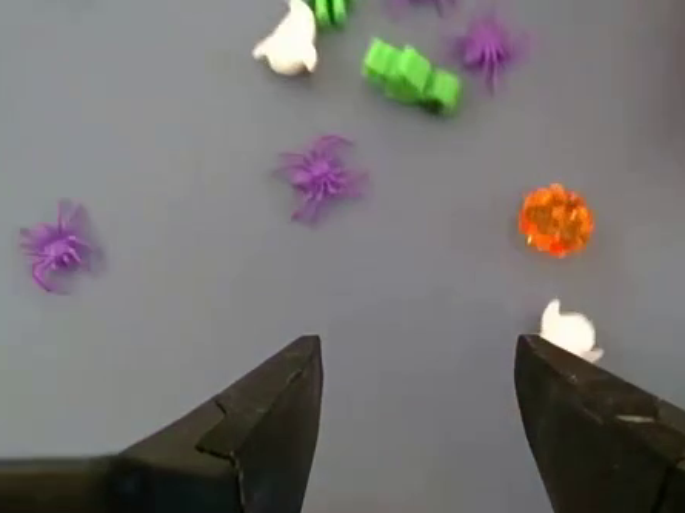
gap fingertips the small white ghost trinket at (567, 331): 7.4 cm
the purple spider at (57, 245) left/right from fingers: Left: 12.8 cm
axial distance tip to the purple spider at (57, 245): 7.9 cm
